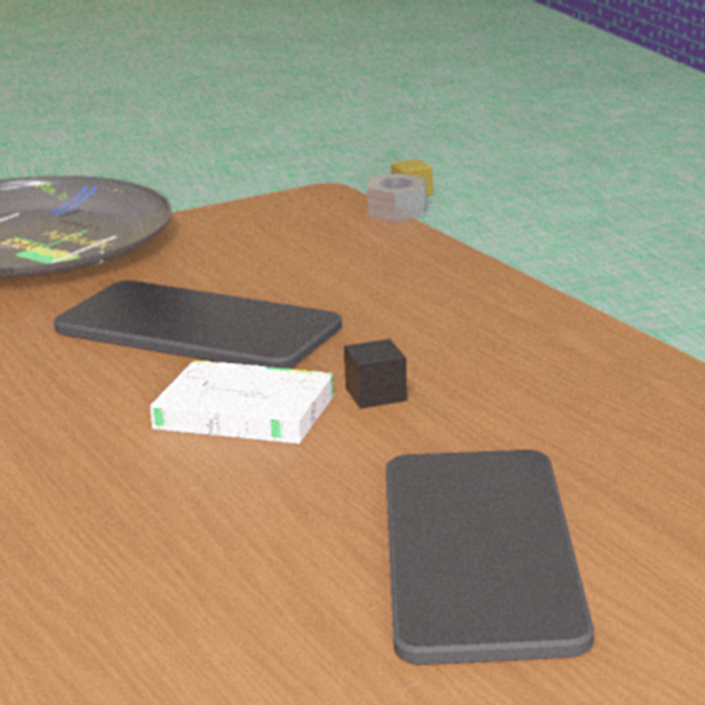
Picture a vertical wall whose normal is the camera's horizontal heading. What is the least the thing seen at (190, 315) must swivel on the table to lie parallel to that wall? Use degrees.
Roughly 26°
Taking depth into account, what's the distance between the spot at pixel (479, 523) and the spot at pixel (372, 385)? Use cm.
Roughly 14.0 centimetres
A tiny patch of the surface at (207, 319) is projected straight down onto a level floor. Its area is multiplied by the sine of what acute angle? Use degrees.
Roughly 90°
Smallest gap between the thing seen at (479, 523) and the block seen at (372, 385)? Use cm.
Roughly 6.6 centimetres
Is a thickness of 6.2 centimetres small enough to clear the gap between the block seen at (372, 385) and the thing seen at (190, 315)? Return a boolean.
False
